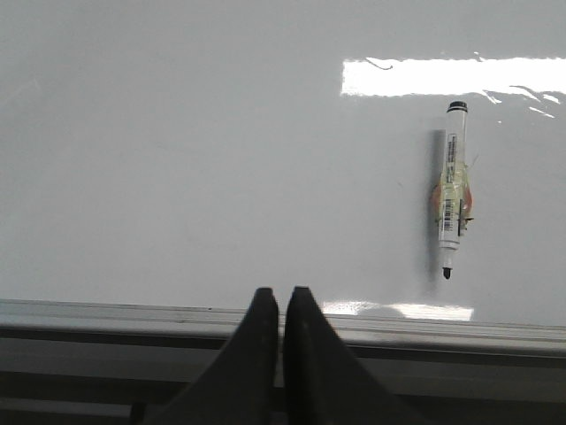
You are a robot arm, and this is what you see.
how much do we shift the wrist sideways to center the fingers on the marker
Round it. Answer: 5 inches right.
Along the gripper's axis, how far is the marker ahead of the jaws? Round it. Answer: Around 8 inches.
